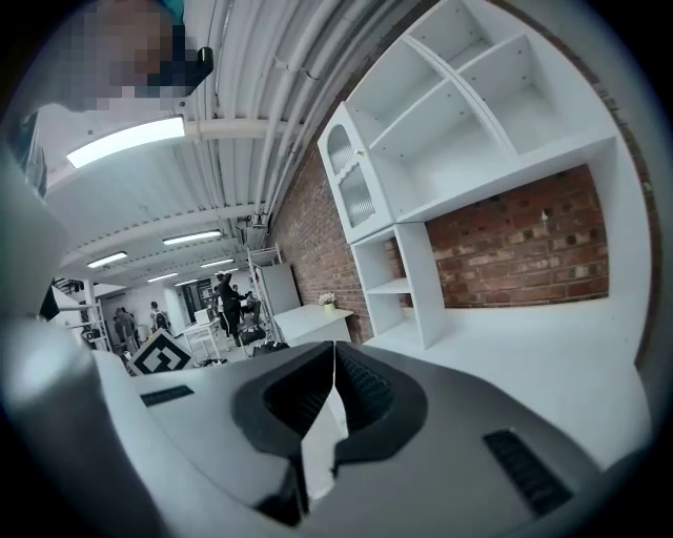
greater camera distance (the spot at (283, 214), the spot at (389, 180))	The spot at (283, 214)
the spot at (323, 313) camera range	1.62 metres
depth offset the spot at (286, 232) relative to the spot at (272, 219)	-0.58 metres
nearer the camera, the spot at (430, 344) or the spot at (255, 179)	The spot at (430, 344)
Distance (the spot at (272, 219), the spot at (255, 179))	1.07 metres
